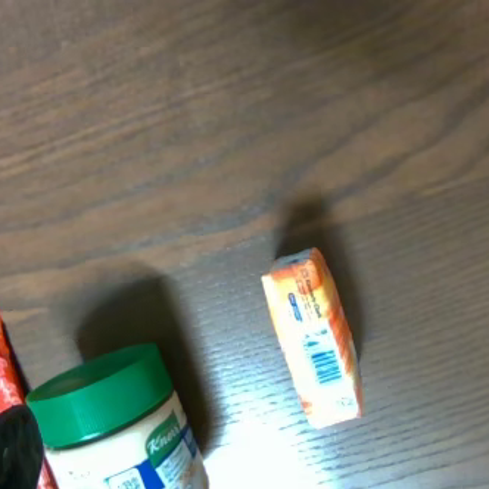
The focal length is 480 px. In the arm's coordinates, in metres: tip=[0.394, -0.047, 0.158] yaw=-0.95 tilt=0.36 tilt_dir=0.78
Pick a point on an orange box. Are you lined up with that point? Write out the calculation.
Orange box: at (305, 307)
Going straight down, the gripper lands at: (286, 324)
Offset right in the picture: about 0.008 m
Offset up in the picture: about 0.008 m
Picture right, in the arm's axes = (cos(yaw), sin(yaw)) = (cos(-0.95), sin(-0.95)) = (0.582, -0.813)
Picture up, in the arm's axes = (-sin(yaw), cos(yaw)) = (0.813, 0.582)
Move = offset right * picture right + offset up * picture up = 0.008 * (0.582, -0.813) + 0.008 * (0.813, 0.582) = (0.011, -0.002) m
New position = tip + move = (0.394, -0.047) + (0.011, -0.002) = (0.405, -0.049) m
Length of the move = sqrt(0.011^2 + (-0.002)^2) = 0.011 m
Lined up (within 0.02 m)? 0.011 < 0.02, so yes
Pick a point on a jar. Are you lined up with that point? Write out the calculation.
Jar: at (121, 449)
Going straight down, the gripper lands at: (286, 324)
Offset right in the picture: about -0.072 m
Offset up in the picture: about -0.056 m
Picture right, in the arm's axes = (cos(yaw), sin(yaw)) = (cos(-0.95), sin(-0.95)) = (0.582, -0.813)
Picture up, in the arm's axes = (-sin(yaw), cos(yaw)) = (0.813, 0.582)
Move = offset right * picture right + offset up * picture up = -0.072 * (0.582, -0.813) + (-0.056) * (0.813, 0.582) = (-0.087, 0.026) m
New position = tip + move = (0.394, -0.047) + (-0.087, 0.026) = (0.307, -0.021) m
Length of the move = sqrt((-0.087)^2 + 0.026^2) = 0.091 m
Lined up (within 0.02 m)? 0.091 >= 0.02, so no
